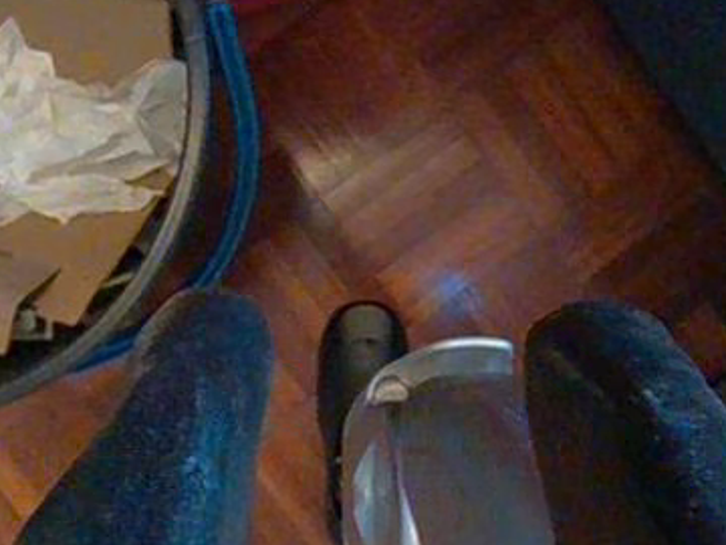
<question>Which is nearest the camera out of the black waste bin near 196,114 and point 378,71?</question>
<answer>the black waste bin near 196,114</answer>
<question>Can you tell how far point 593,243 is from the camera?</question>
<answer>63 cm</answer>
<question>please estimate depth for the wooden floor near 497,154</question>
<answer>62 cm</answer>
<question>How far is point 65,493 from me, looking through this camera?</question>
<answer>6 cm</answer>
<question>I want to know how far point 168,319 is from the camera.</question>
<answer>9 cm</answer>
